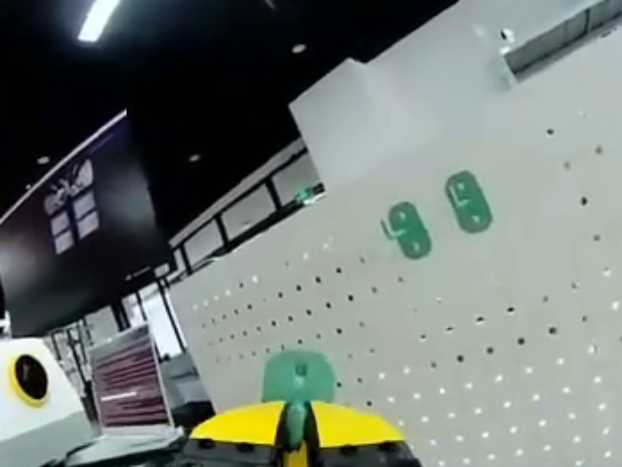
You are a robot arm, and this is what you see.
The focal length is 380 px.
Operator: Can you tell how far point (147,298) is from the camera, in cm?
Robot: 566.8 centimeters
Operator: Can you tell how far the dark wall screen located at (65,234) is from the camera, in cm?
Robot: 70.8 centimeters
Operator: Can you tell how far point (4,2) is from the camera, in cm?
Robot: 121.4 centimeters
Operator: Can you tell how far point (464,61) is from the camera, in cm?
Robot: 239.4 centimeters
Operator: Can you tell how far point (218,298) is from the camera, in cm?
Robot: 43.9 centimeters
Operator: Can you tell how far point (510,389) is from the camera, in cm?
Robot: 24.6 centimeters
